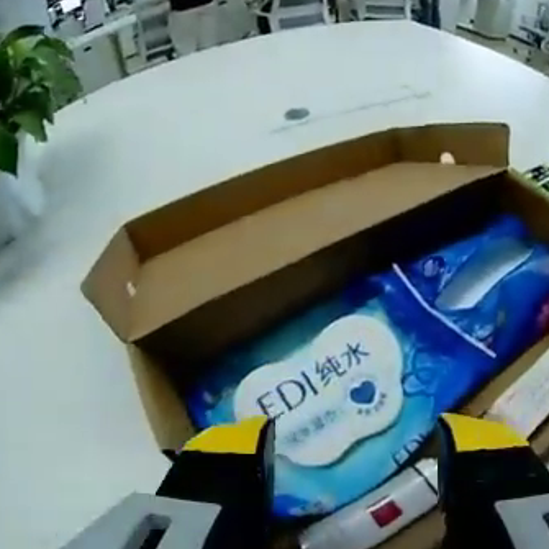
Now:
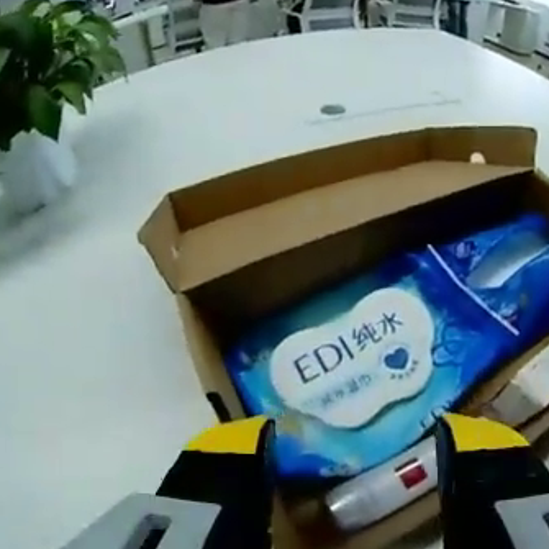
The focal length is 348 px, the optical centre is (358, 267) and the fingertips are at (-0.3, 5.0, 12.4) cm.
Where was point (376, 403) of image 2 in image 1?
[344, 440]
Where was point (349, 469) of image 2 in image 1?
[323, 507]
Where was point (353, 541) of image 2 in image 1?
out of view
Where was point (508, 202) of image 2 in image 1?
[482, 206]
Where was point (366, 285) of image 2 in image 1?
[328, 314]
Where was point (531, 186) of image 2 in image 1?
[506, 187]
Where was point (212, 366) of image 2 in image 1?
[167, 416]
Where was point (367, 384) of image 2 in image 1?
[332, 421]
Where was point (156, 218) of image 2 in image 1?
[106, 259]
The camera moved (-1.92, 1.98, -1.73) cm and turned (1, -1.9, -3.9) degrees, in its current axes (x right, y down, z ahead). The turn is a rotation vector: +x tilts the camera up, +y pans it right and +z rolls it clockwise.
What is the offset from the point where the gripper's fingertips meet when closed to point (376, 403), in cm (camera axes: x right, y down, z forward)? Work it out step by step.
Same point in image 1: (344, 440)
Lens distortion: too large to triangulate
Estimated depth: about 19.5 cm
Right of the camera: about 1.0 cm
Down from the camera: about 8.1 cm
Offset = (right, down, depth) - fingertips = (1.0, 8.1, 19.5) - (-0.3, 5.0, 12.4) = (1.3, 3.1, 7.1) cm
Would closing now pinch that exact spot? no
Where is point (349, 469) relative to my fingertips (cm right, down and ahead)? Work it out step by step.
Same point in image 1: (323, 507)
Lens distortion: too large to triangulate
Estimated depth: about 17.7 cm
Right of the camera: about -0.5 cm
Down from the camera: about 11.7 cm
Offset = (right, down, depth) - fingertips = (-0.5, 11.7, 17.7) - (-0.3, 5.0, 12.4) = (-0.2, 6.7, 5.3) cm
Would closing now pinch that exact spot? no
